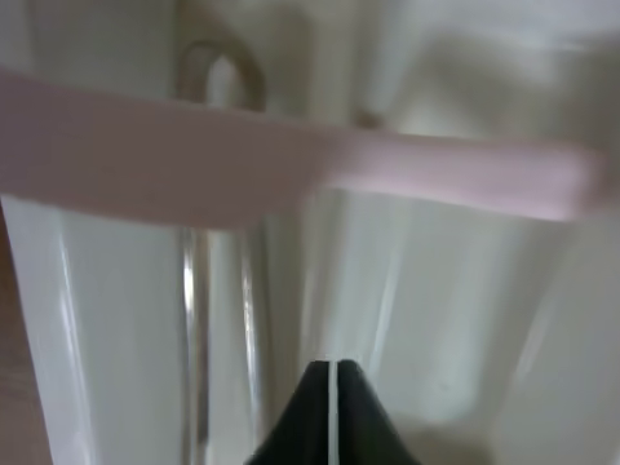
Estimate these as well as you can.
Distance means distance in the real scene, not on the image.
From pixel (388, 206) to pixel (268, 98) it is 5.4 cm.
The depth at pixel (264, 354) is 17.5 cm.
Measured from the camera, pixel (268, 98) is 13.9 cm away.
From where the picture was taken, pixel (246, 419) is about 19.1 cm away.
